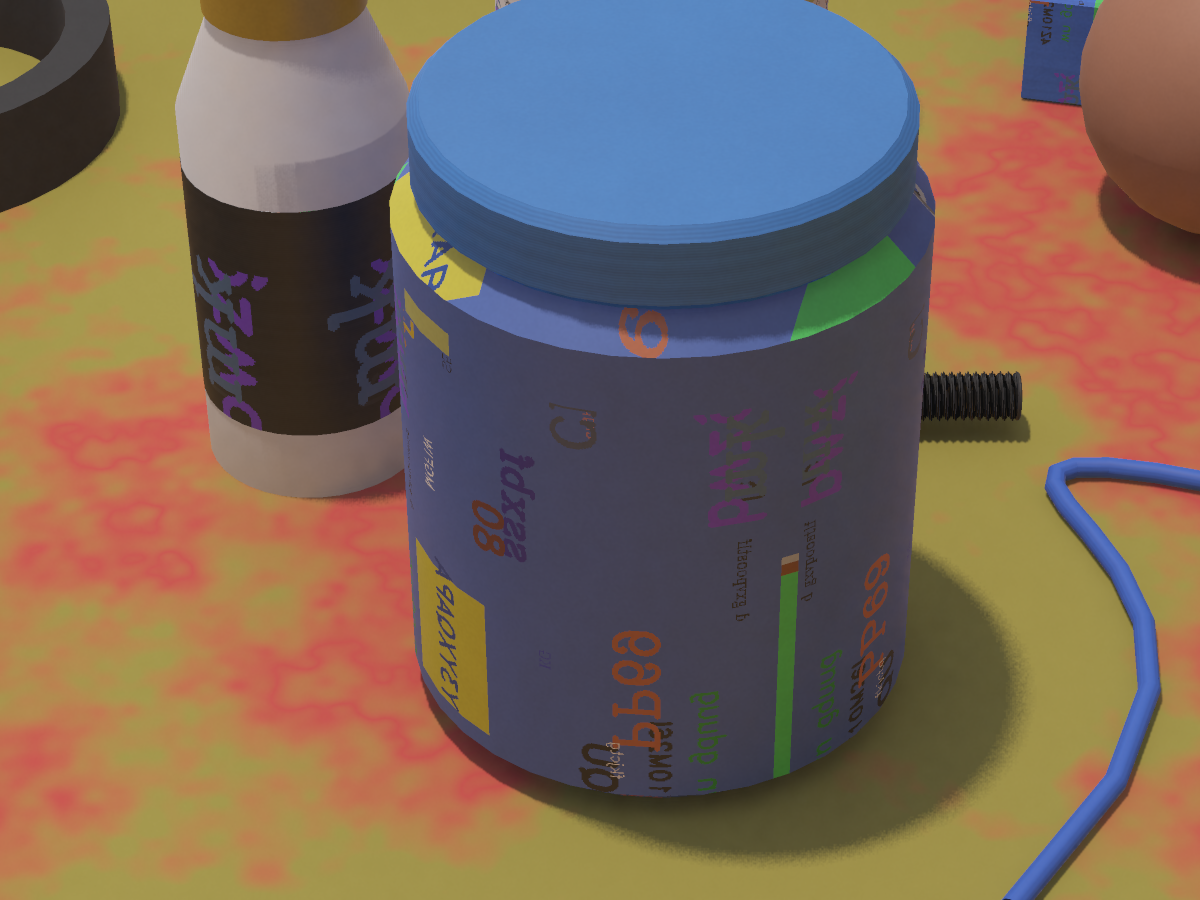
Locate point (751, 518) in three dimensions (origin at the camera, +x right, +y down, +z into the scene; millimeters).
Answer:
(24, 11, 465)

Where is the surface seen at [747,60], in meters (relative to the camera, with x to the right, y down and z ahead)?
(0.024, -0.062, 0.475)

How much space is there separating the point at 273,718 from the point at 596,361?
11.3cm

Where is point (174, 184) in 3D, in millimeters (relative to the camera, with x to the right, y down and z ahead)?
(-95, -59, 666)

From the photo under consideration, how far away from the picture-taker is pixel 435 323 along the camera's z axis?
1.518 feet

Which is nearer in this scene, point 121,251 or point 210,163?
point 210,163

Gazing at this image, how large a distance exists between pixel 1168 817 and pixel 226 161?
201 millimetres

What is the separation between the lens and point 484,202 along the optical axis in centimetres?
44.5

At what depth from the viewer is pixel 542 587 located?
1.565 feet

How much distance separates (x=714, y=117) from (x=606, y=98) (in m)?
0.018

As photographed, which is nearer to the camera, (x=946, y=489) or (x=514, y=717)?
(x=514, y=717)

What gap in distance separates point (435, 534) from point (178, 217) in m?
0.187

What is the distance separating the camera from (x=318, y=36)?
524 mm

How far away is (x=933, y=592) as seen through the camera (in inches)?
21.65

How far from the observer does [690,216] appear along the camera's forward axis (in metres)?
0.438

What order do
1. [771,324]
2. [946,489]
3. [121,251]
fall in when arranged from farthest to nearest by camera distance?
[121,251], [946,489], [771,324]

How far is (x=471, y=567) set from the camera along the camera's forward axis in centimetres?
48.6

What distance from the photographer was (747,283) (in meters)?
0.443

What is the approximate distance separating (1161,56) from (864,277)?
0.580 feet

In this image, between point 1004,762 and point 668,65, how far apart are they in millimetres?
135

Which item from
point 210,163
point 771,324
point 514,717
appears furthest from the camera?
point 210,163

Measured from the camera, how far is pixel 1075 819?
496 millimetres

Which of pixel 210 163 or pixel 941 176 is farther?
pixel 941 176
